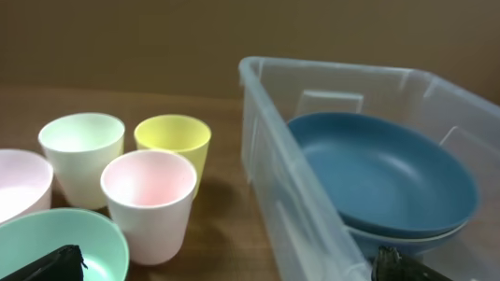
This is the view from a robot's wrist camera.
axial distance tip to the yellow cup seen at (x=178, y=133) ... 250 millimeters
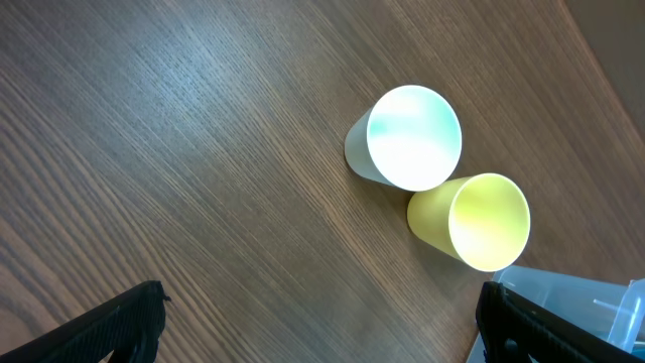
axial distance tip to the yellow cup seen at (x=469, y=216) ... 194 millimeters
